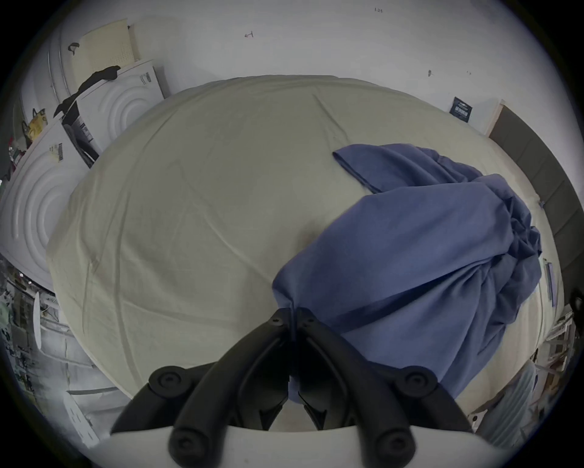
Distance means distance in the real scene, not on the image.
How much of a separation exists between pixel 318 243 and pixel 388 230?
6.7cm

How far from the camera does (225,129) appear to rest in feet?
0.894

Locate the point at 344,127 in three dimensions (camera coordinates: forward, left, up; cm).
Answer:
(25.8, -9.1, 18.8)

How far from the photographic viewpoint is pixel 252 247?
15.3cm

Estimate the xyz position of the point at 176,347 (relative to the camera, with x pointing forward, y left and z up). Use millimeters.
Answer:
(105, 99, -96)

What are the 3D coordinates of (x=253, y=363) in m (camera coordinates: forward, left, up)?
(0.054, 0.015, -0.050)

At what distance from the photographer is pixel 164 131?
315 millimetres

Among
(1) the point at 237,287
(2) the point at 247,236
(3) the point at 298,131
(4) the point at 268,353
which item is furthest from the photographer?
(3) the point at 298,131

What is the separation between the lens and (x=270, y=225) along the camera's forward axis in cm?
16.3

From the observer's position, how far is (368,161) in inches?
7.65

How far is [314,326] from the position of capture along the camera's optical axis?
0.080 m

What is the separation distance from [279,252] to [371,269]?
7.8cm

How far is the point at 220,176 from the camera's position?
0.202 m

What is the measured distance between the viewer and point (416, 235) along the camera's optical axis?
136 mm

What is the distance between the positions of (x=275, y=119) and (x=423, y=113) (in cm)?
52.4

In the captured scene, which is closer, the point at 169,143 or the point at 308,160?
the point at 308,160

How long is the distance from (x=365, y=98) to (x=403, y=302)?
1.772 ft

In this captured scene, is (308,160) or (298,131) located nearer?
(308,160)

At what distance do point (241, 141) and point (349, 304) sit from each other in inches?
10.47

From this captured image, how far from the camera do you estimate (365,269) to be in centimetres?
12.6

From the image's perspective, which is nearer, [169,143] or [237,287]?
[237,287]

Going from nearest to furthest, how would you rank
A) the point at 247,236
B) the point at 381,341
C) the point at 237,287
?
1. the point at 381,341
2. the point at 237,287
3. the point at 247,236

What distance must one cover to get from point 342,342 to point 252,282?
0.295 feet
